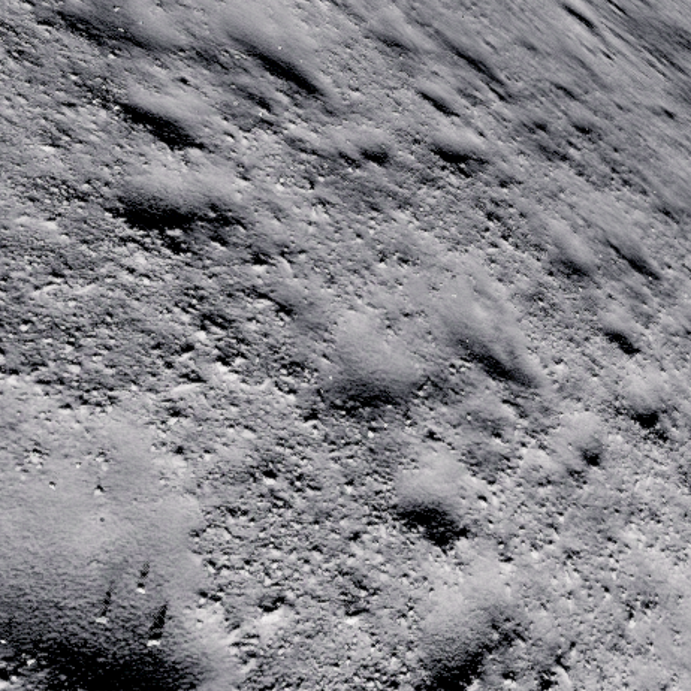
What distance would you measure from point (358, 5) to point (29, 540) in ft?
25.8

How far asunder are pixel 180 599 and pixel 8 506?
1067mm

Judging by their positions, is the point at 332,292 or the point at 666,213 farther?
the point at 666,213

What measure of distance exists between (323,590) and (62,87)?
14.7 feet

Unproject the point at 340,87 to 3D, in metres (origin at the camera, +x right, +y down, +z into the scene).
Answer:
(-0.06, -3.08, 6.08)

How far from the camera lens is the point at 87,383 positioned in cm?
307

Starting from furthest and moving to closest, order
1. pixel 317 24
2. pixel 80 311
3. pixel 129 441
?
pixel 317 24 → pixel 80 311 → pixel 129 441

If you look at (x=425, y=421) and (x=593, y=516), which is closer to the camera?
(x=425, y=421)

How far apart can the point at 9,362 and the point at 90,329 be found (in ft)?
1.65

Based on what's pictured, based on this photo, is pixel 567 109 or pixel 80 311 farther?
pixel 567 109

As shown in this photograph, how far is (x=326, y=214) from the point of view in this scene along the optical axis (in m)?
4.88

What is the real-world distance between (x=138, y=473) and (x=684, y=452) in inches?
244

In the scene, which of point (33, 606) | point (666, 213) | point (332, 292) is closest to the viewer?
point (33, 606)

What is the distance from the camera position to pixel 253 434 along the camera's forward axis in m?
3.40

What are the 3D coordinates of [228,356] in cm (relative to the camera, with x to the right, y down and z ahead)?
(-88, 10, 360)

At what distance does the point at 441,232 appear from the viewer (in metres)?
5.59

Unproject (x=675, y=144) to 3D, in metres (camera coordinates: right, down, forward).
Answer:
(7.44, -4.47, 11.10)

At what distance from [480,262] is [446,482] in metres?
2.80

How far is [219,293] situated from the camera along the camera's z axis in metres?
3.85

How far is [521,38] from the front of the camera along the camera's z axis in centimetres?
985

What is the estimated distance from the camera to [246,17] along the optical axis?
5.90 m

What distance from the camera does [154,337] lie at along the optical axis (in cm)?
343

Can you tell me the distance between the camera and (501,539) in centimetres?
396
